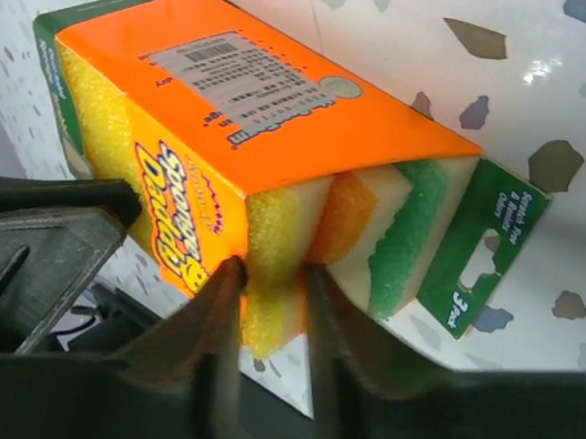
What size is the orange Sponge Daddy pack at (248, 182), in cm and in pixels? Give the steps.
True span ≈ 15.2 cm
Edges: (41, 62), (419, 281)
Span in pixels = √((419 − 41)² + (281 − 62)²) = 437 px
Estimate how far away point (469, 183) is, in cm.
14.8
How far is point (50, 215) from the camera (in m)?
0.167
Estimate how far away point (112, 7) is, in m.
0.177
